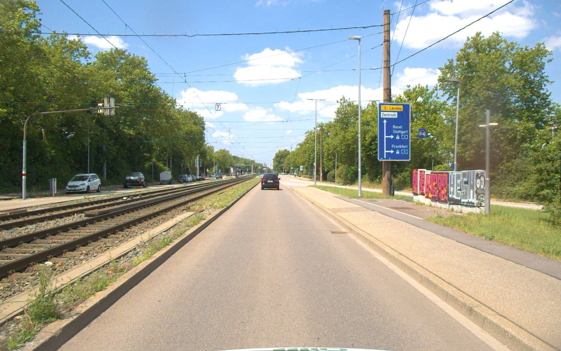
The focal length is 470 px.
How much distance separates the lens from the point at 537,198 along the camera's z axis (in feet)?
41.8

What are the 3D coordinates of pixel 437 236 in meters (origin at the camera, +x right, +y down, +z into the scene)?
(3.27, 1.30, 10.14)

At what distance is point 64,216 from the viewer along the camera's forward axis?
16.7 m

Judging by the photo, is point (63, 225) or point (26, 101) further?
point (26, 101)

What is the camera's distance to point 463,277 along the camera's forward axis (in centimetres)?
632

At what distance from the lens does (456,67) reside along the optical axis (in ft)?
142

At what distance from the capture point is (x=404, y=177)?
60.9 meters

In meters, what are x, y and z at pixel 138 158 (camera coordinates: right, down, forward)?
(-23.58, -2.07, 75.59)

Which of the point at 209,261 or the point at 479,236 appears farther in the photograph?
the point at 479,236

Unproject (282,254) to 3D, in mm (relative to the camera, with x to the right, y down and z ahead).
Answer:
(-51, 1472, 8973)

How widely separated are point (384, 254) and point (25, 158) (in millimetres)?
40600

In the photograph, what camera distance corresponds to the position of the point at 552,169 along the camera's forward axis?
13704 millimetres

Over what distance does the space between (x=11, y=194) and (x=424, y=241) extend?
36102 mm

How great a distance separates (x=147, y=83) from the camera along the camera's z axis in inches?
2752

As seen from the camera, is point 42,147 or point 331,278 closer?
point 331,278

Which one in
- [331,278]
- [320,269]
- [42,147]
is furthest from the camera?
[42,147]

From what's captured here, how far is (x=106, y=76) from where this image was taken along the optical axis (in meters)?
57.5

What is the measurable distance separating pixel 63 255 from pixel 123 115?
6357cm

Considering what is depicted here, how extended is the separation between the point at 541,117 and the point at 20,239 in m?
42.1

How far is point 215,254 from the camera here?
8869 mm

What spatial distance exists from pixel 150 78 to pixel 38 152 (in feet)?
97.0

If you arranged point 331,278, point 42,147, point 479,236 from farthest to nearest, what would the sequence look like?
point 42,147 → point 479,236 → point 331,278

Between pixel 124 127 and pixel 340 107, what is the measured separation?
3353 cm
